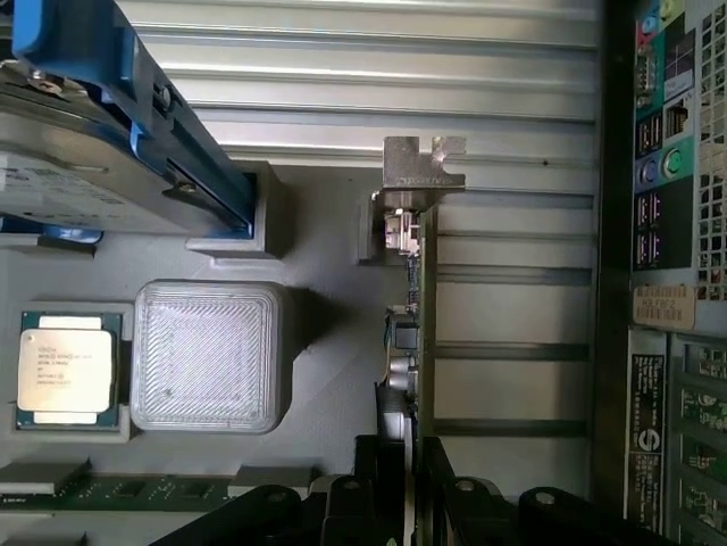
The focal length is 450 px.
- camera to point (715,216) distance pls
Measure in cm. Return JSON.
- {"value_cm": 16.6}
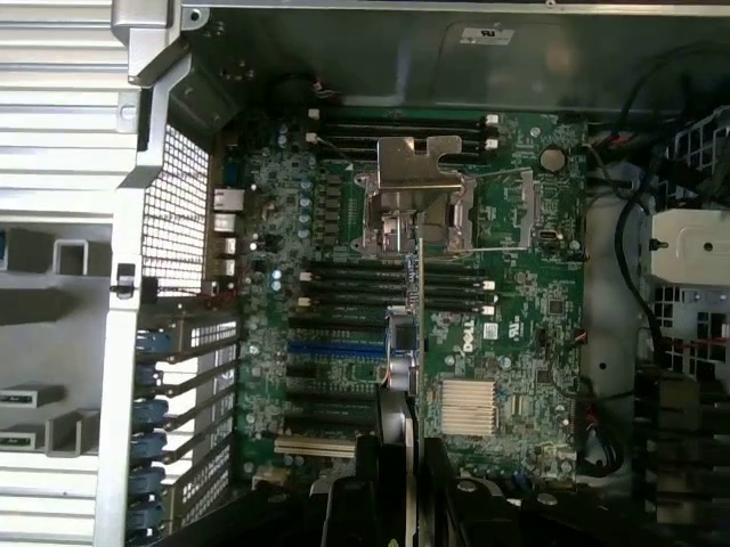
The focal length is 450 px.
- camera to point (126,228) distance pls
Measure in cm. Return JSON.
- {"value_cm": 23.4}
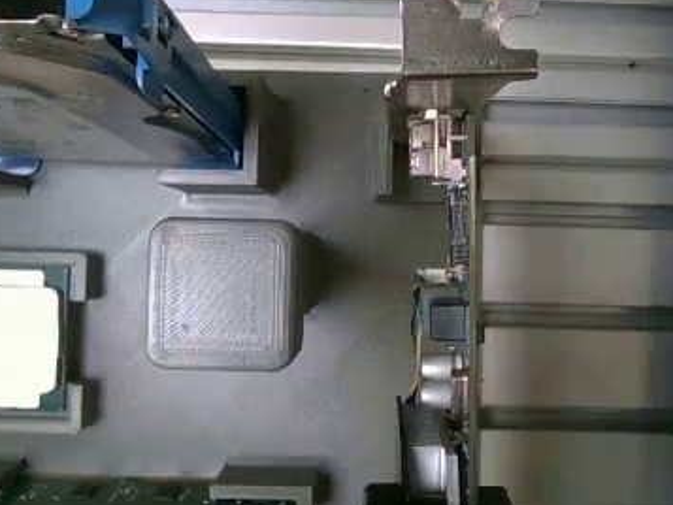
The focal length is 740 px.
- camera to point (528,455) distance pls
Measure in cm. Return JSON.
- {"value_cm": 28.2}
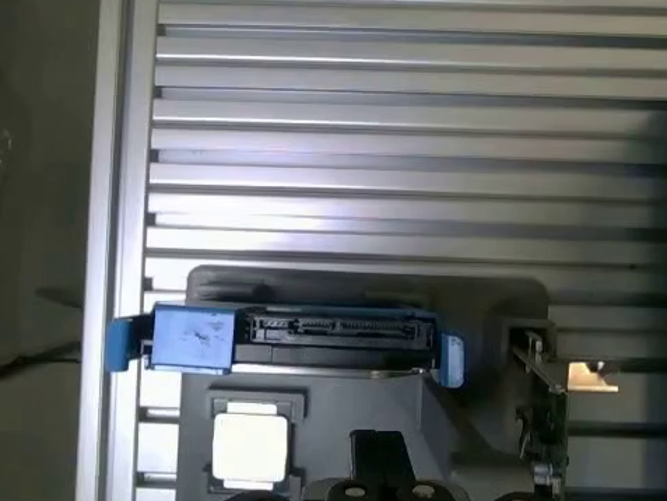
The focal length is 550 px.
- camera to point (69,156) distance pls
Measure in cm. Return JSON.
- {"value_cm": 119.8}
